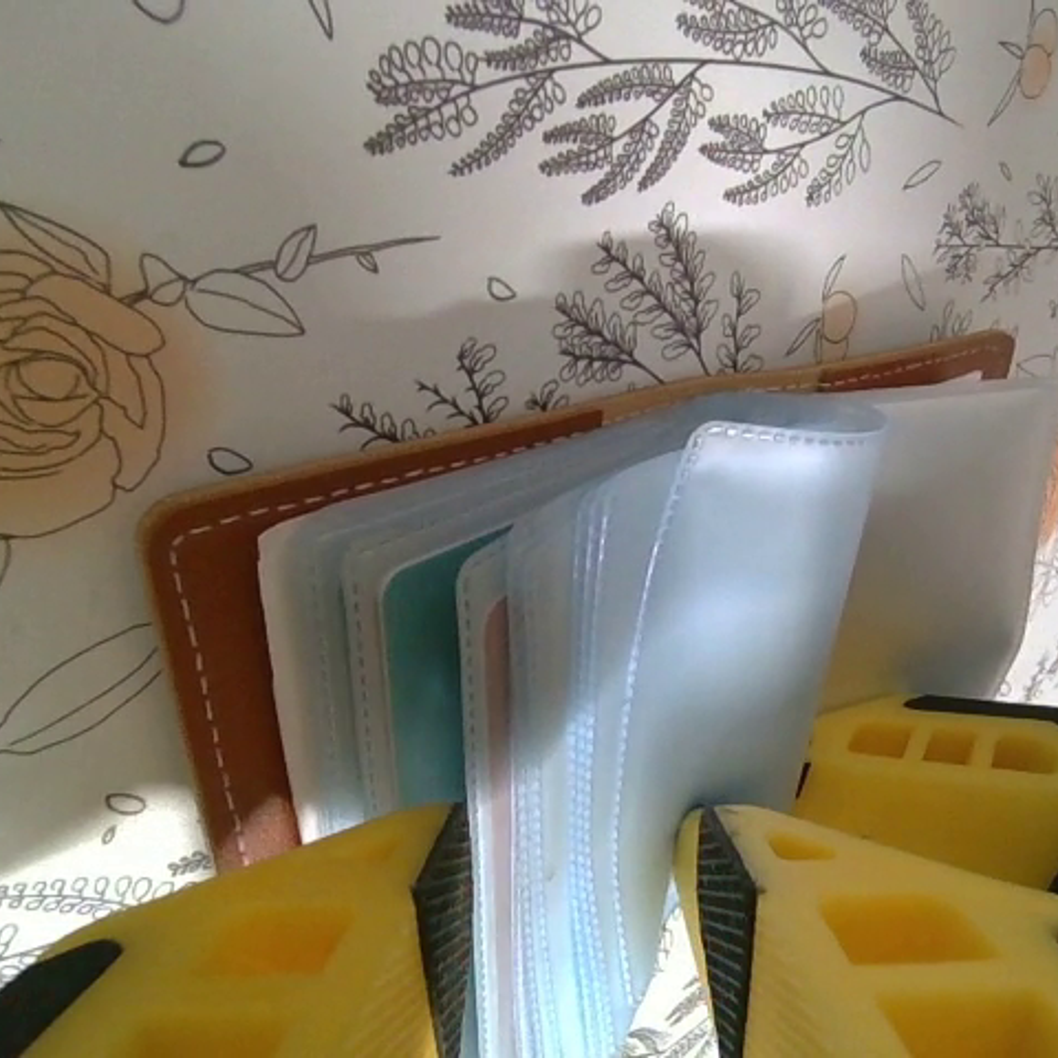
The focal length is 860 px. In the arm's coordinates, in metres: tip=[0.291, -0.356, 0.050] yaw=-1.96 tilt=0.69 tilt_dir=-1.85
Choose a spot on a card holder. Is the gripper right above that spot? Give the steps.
Card holder: pixel (214, 662)
Spot straight below the gripper: (549, 810)
Error right in the picture ~ -0.027 m
Error up in the picture ~ 0.018 m
Picture right, in the arm's axes = (cos(yaw), sin(yaw)) = (cos(-1.96), sin(-1.96)) = (-0.379, -0.925)
Picture up, in the arm's axes = (-sin(yaw), cos(yaw)) = (0.925, -0.379)
Move = error right * picture right + error up * picture up = -0.027 * (-0.379, -0.925) + 0.018 * (0.925, -0.379) = (0.027, 0.018) m
Target = tip + move = (0.291, -0.356) + (0.027, 0.018) = (0.318, -0.338) m
Distance to move = sqrt(0.027**2 + 0.018**2) = 0.032 m
Lined up (within 0.02 m)? 0.032 >= 0.02, so no
